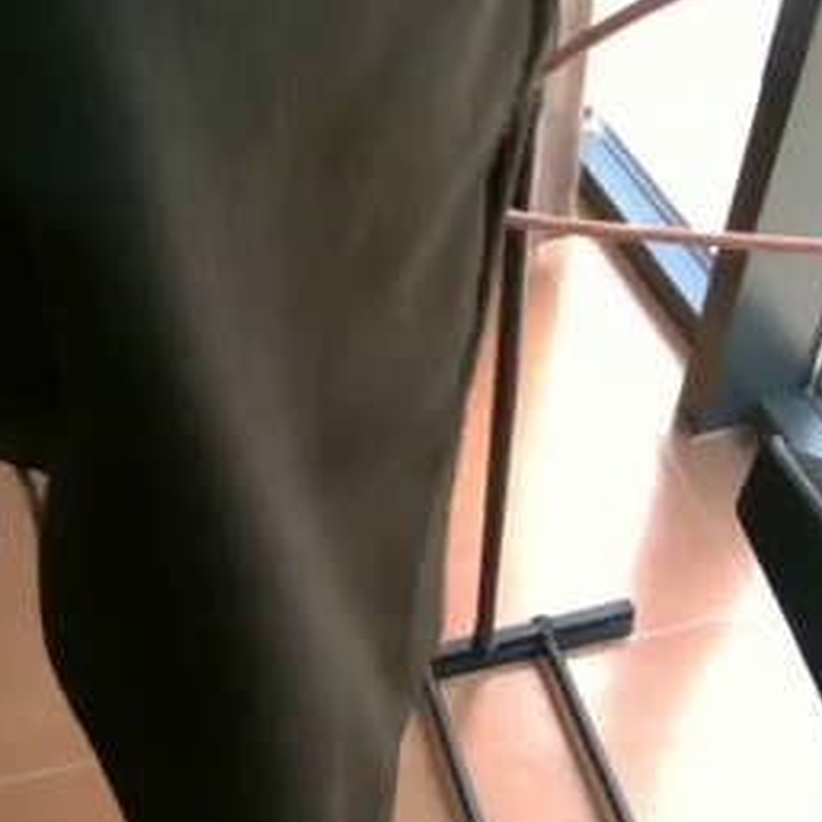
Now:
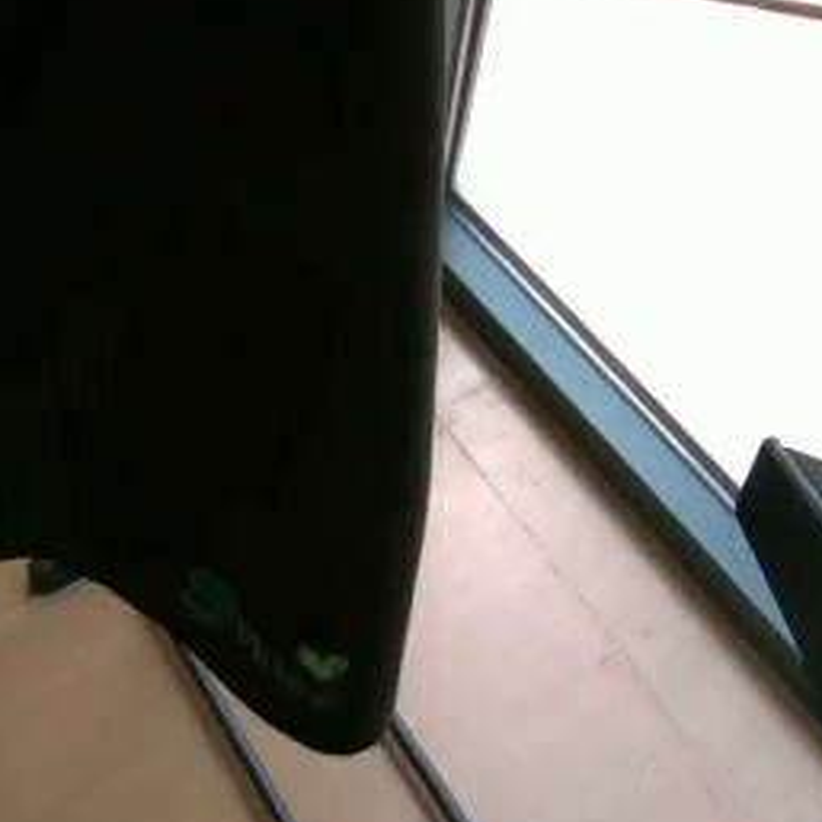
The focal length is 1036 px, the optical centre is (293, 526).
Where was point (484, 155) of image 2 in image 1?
out of view
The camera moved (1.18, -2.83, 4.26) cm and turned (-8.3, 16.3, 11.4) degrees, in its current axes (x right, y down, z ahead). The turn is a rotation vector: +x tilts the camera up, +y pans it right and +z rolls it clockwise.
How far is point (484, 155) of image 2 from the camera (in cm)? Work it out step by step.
In image 1: out of view, so can't triangulate
Depth by eye: about 148.7 cm
